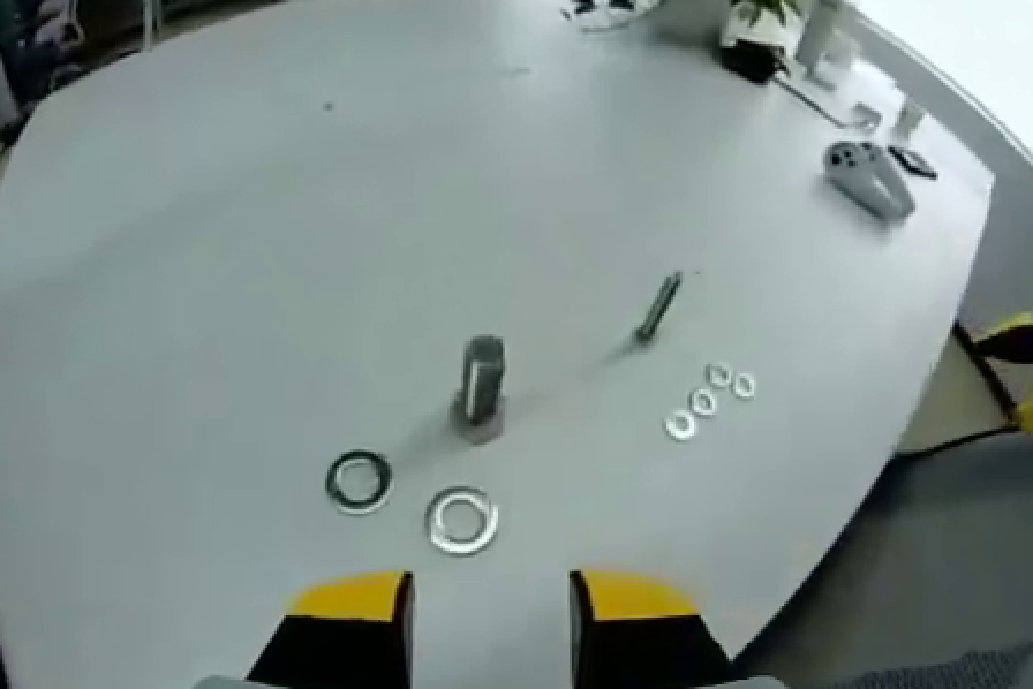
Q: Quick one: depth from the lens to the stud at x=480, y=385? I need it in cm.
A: 22.8 centimetres.
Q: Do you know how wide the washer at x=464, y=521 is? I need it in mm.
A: Looks like 38 millimetres.
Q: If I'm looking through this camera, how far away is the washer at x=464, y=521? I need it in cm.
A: Looks like 24.0 centimetres.
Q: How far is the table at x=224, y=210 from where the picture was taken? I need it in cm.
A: I'd say 36.3 centimetres.
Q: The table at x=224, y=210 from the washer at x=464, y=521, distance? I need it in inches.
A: 12.7 inches
